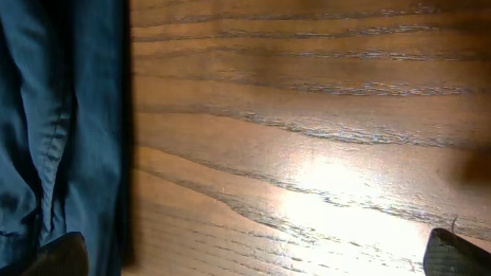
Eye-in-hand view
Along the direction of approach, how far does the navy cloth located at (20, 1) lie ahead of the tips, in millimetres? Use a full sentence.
The navy cloth located at (20, 1) lies ahead of the gripper tips, along the gripper axis, by 104 mm.
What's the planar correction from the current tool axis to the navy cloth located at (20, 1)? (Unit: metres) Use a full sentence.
The sideways and vertical offset from the gripper's axis to the navy cloth located at (20, 1) is 0.114 m to the left and 0.061 m up.
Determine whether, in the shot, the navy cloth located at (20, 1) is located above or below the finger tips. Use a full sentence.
In the shot, the navy cloth located at (20, 1) is above the finger tips.
